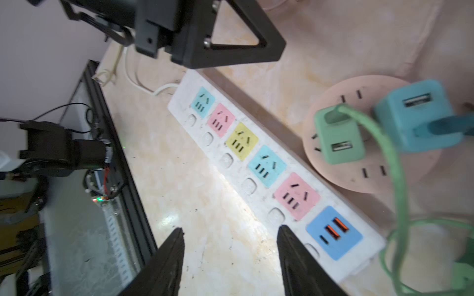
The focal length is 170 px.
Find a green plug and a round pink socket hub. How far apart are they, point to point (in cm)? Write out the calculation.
Green plug: at (338, 138), depth ≈ 12.0 cm
Round pink socket hub: at (346, 182), depth ≈ 15.2 cm
Gap in the image plane ≈ 4.8 cm
Depth gap = 15.2 - 12.0 = 3.2 cm
Total distance = sqrt(gap in the image plane^2 + depth gap^2) = sqrt(4.8^2 + 3.2^2) = 5.8 cm
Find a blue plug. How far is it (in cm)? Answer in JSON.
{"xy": [415, 123], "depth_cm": 10.1}
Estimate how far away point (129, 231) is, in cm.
34.7
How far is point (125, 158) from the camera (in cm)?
38.0
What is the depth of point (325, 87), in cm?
19.3
